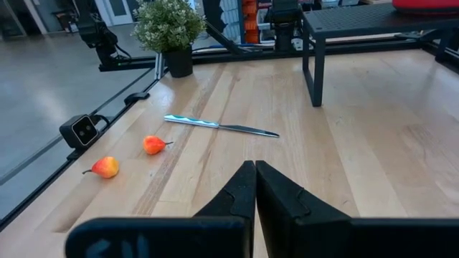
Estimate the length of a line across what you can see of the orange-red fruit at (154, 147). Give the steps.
True size ≈ 2.8 cm
Endpoints: (152, 154), (159, 138)
Apparent size = sqrt((159 - 152)^2 + (154 - 138)^2) = 17 px
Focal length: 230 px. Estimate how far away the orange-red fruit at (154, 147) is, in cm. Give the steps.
Distance from the camera = focal length * true size / apparent size = 230 * 2.8 / 17 = 37.9 cm
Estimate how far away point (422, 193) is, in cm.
25.6
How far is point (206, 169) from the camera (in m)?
0.333
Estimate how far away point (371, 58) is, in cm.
61.3
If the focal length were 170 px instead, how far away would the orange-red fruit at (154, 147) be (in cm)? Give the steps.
Distance from the camera = focal length * true size / apparent size = 170 * 2.8 / 17 = 28.0 cm
